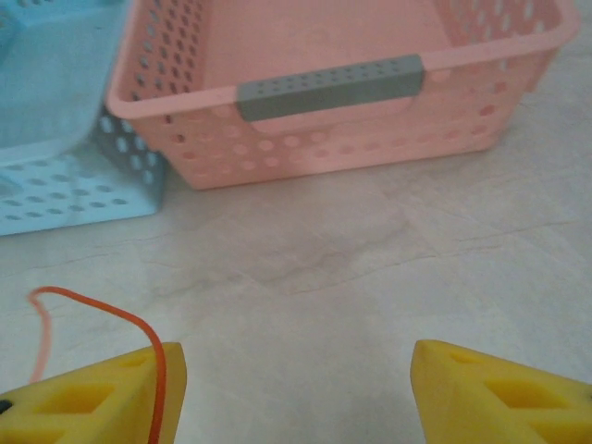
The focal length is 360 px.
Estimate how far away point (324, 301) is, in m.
0.193
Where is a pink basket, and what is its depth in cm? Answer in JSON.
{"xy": [250, 90], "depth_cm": 15.7}
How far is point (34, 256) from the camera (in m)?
0.241
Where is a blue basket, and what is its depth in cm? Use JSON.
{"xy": [77, 166], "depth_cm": 18.5}
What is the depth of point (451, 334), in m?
0.174
